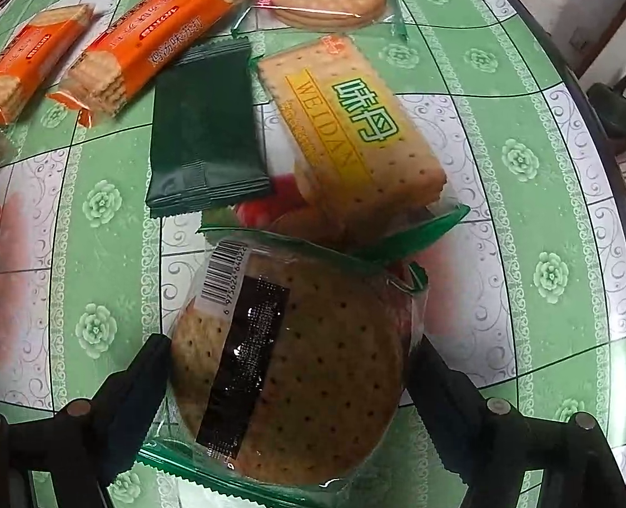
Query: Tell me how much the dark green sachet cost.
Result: The photo can't show what the dark green sachet cost.
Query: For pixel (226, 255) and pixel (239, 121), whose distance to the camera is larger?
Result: Pixel (239, 121).
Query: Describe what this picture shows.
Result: Two black gripper fingers are around a round, clear-wrapped cracker on a green and white patterned tablecloth, with other packaged snacks and a dark green sachet nearby.
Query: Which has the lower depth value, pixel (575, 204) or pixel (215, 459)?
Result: Pixel (215, 459).
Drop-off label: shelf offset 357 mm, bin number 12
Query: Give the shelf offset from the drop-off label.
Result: The shelf offset is 357 mm.
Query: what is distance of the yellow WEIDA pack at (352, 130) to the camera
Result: Approx. 11.6 centimetres.
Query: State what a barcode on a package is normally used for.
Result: A barcode is normally scanned to identify a product, such as at a checkout.
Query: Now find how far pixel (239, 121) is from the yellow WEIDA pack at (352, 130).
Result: Approx. 4.8 centimetres.
